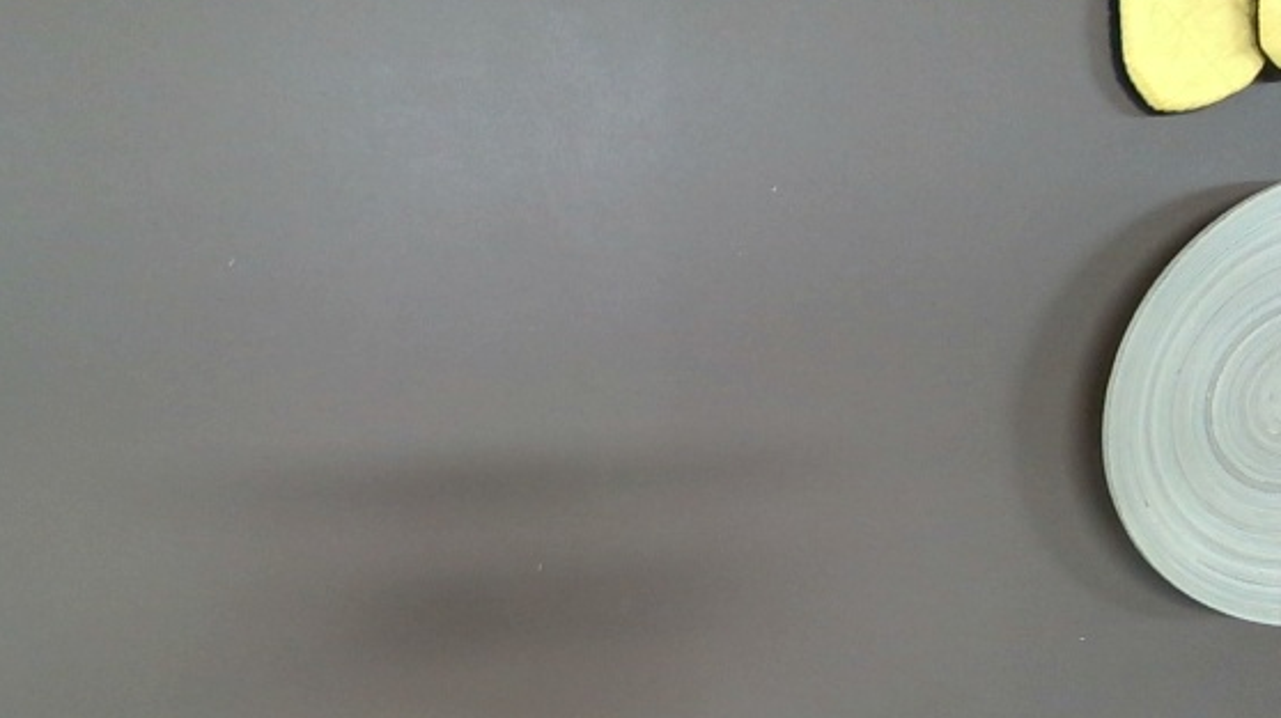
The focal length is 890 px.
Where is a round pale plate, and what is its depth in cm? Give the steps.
Pixel: (1192, 418)
Edge pixels: (1191, 244), (1191, 595)
Span in the image = 595 - 244 = 351 px
Real span ≈ 23.5 cm
Distance = focal length * real span / span in the image = 890 * 23.5 / 351 = 59.6 cm
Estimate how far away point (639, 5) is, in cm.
53.0
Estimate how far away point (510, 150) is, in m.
0.546
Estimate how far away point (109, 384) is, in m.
0.573
